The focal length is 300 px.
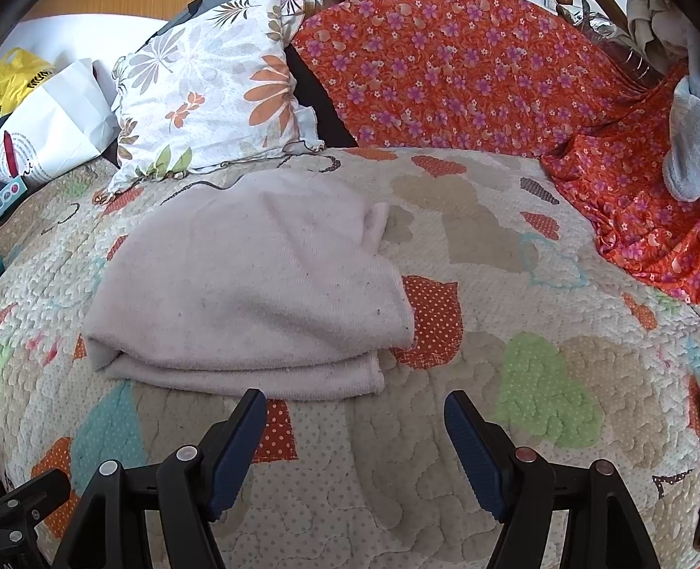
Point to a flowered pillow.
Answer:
(206,88)

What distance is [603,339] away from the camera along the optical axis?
0.19 metres

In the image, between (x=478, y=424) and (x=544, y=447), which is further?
(x=544, y=447)

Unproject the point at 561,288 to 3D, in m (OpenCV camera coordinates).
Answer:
(0.207, -0.001, 0.239)

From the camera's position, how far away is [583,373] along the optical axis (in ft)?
0.54

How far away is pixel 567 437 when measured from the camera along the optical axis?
129 mm

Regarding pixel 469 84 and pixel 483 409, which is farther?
pixel 469 84

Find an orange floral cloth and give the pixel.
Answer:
(457,68)

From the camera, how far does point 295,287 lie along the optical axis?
15.7 centimetres

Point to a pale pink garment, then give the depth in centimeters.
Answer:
(249,281), 16.2 centimeters

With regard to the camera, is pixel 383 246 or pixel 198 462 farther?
pixel 383 246

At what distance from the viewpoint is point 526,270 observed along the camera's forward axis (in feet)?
0.84

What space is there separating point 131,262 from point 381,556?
235 millimetres

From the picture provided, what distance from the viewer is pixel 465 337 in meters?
0.19

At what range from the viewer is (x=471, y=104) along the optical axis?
0.47 m

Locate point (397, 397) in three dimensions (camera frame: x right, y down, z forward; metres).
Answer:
(0.027, 0.063, 0.157)

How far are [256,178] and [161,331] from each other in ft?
0.76

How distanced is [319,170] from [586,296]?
376 millimetres

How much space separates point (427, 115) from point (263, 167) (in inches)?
12.94

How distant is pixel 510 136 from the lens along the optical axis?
1.648 ft

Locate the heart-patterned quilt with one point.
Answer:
[505, 320]
